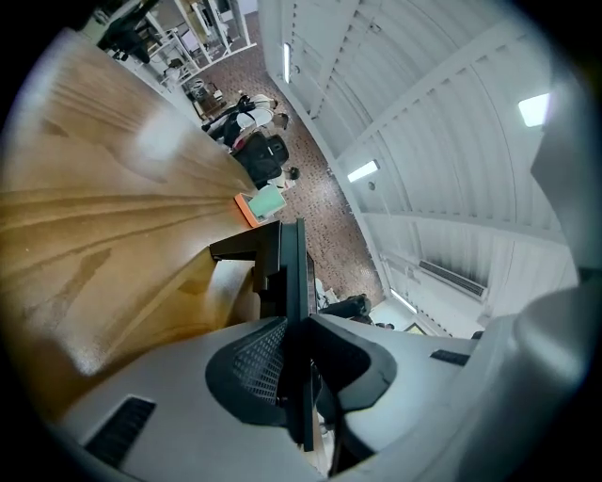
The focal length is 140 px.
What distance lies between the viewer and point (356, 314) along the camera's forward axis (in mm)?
2213

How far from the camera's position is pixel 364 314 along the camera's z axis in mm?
2259
